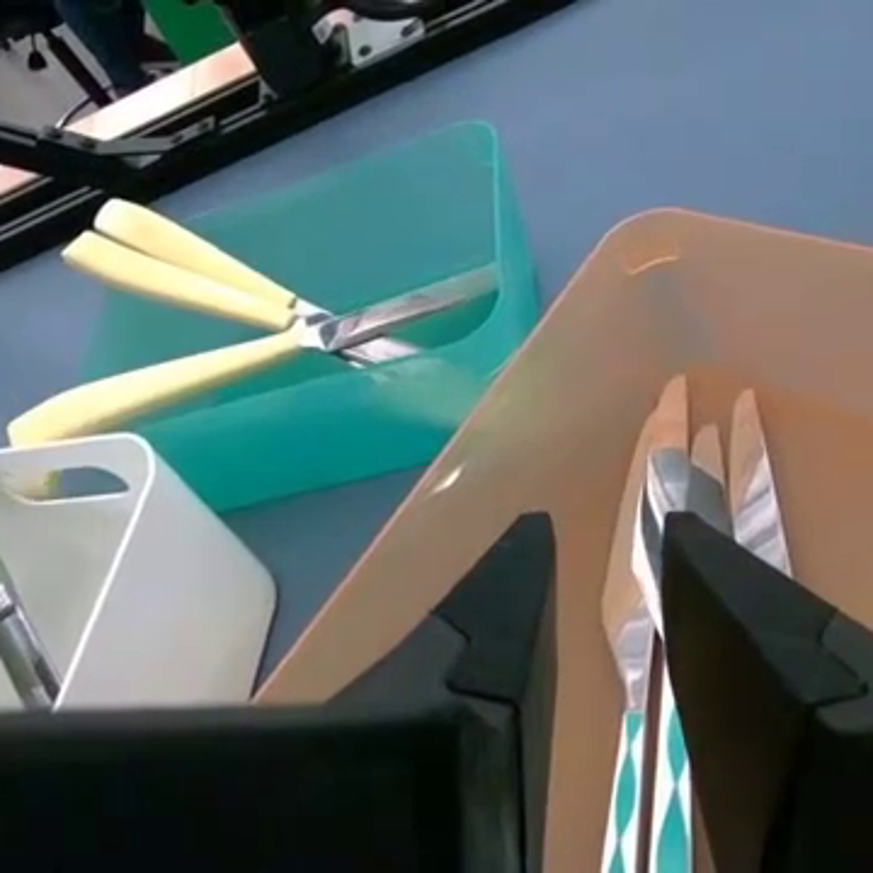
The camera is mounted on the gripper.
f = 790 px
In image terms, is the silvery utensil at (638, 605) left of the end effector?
no

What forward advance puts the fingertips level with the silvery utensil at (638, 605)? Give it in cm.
11.2

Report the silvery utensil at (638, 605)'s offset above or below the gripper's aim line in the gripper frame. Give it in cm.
7.9 down

